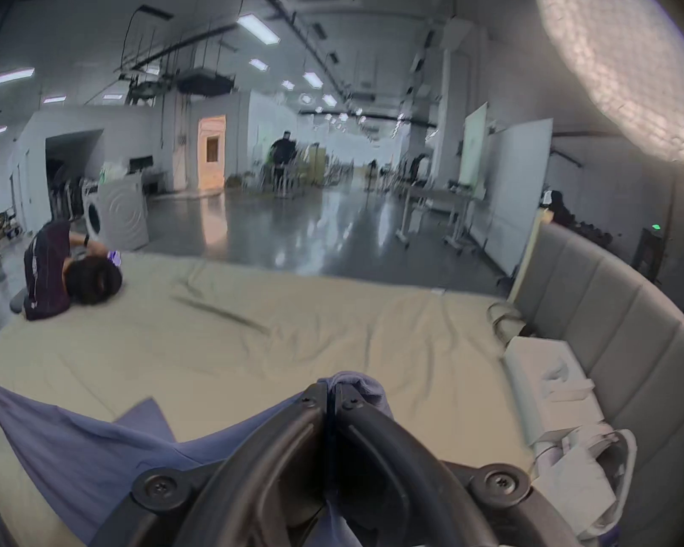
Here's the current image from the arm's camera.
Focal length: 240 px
Do you think the spot at x=335, y=466 or the spot at x=226, y=186 is closer to the camera?

spot at x=335, y=466

What is the distance between the camera and the spot at x=302, y=136 (m)?

6.265

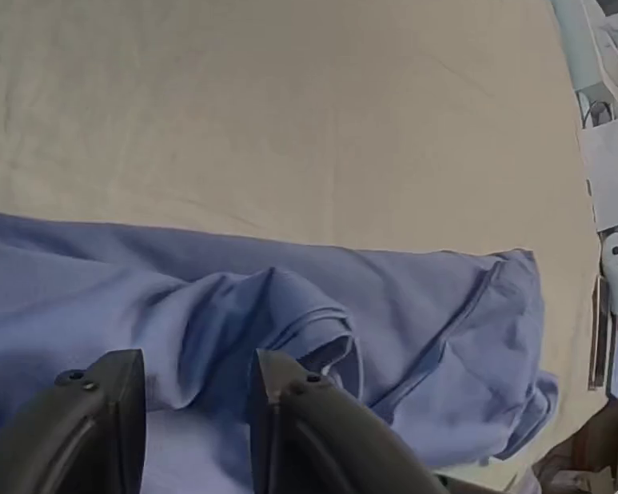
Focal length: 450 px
Do you think the spot at x=56, y=150 or the spot at x=351, y=112 is closer to the camera?

spot at x=56, y=150

What is the distance between the camera and the spot at x=34, y=164 (m)?

0.152

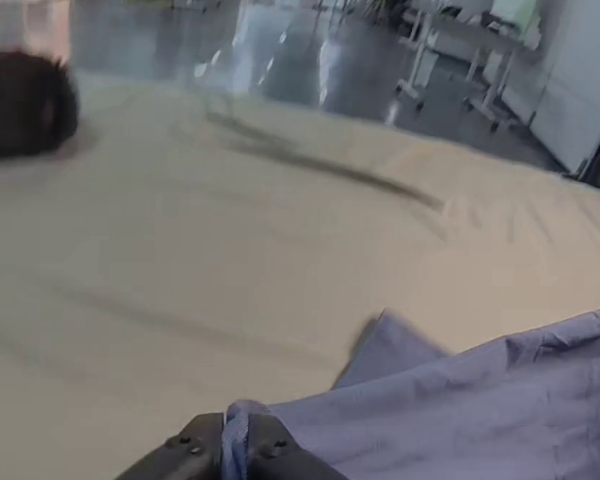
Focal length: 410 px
Do you think the spot at x=103, y=306 or the spot at x=19, y=371 is closer to the camera?

spot at x=19, y=371

What is the distance between the camera and the spot at x=288, y=452 (m)?

0.083

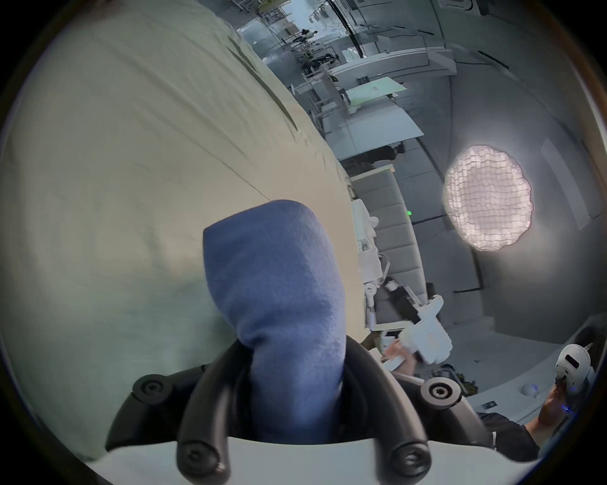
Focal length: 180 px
Do you think the spot at x=412, y=183 or the spot at x=340, y=369 is closer to the camera?

spot at x=340, y=369

What is the distance between the camera and the spot at x=250, y=152 (m)?

0.310

